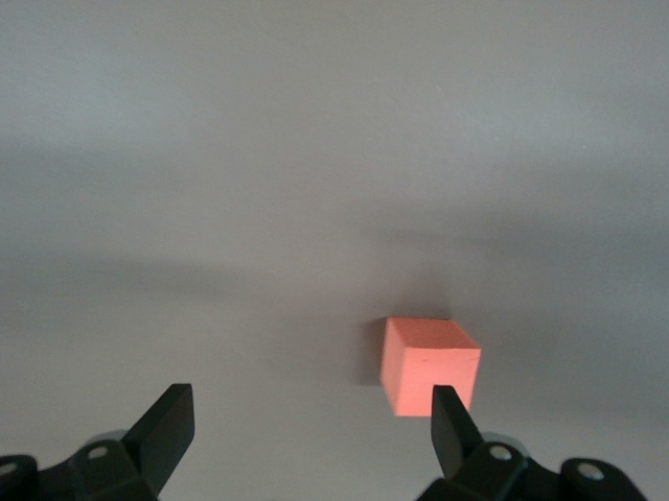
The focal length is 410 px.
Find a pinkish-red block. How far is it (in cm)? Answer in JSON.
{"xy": [429, 352], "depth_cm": 30.4}
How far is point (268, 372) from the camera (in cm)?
36.0
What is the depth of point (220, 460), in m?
0.38
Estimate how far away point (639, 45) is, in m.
0.32
